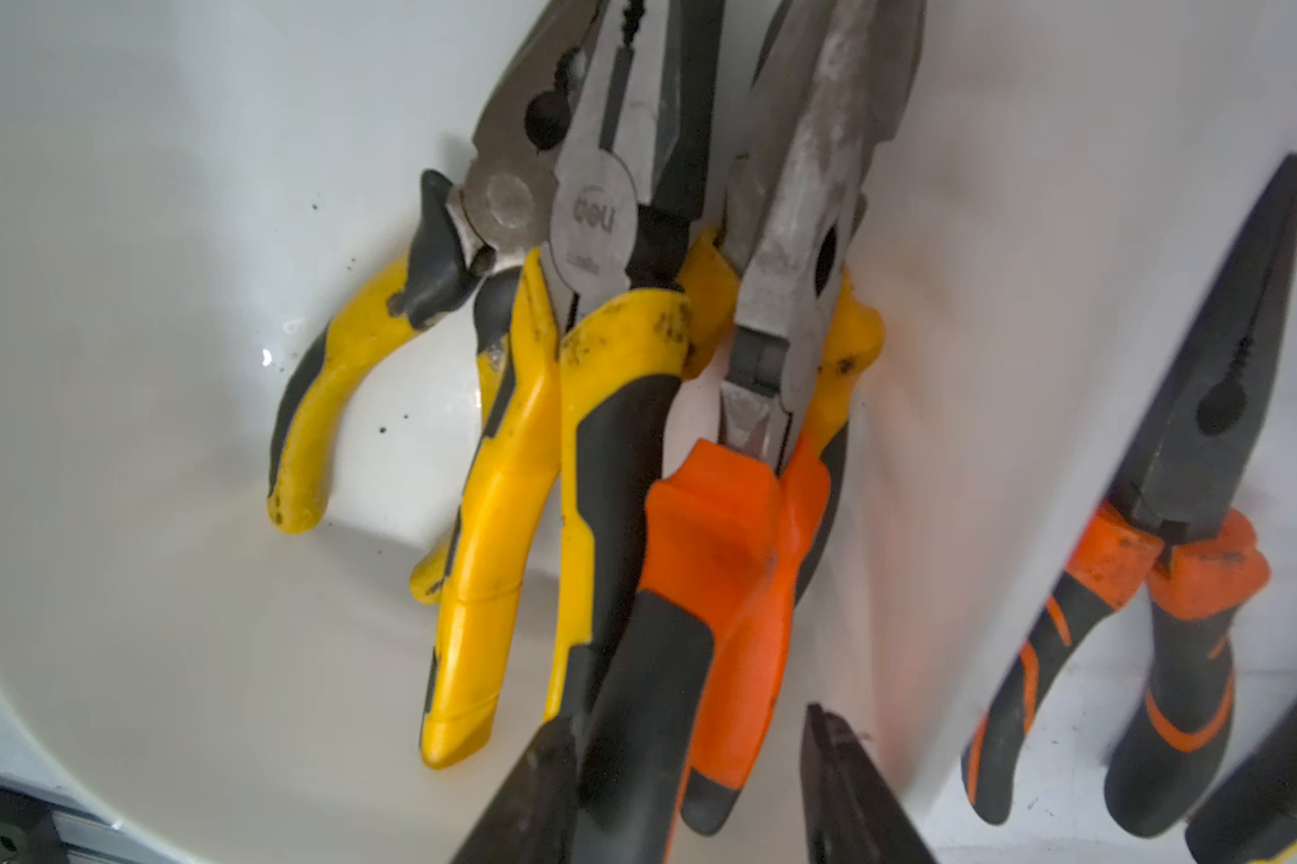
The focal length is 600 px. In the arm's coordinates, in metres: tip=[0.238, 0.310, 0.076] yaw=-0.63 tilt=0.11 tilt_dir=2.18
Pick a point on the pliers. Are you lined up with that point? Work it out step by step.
Pliers: pixel (1167, 535)
Going straight down, the gripper lands at: (696, 750)
Gap right in the picture ≈ 0.095 m
Gap up in the picture ≈ 0.010 m
Picture right, in the arm's axes = (cos(yaw), sin(yaw)) = (cos(-0.63), sin(-0.63)) = (0.808, -0.589)
Picture up, in the arm's axes = (-sin(yaw), cos(yaw)) = (0.589, 0.808)
Move = gap right * picture right + gap up * picture up = 0.095 * (0.808, -0.589) + 0.010 * (0.589, 0.808) = (0.083, -0.048) m
Target = tip + move = (0.238, 0.310) + (0.083, -0.048) = (0.321, 0.262) m
Distance to move = sqrt(0.083^2 + (-0.048)^2) = 0.096 m
Lined up (within 0.02 m)? 0.096 >= 0.02, so no
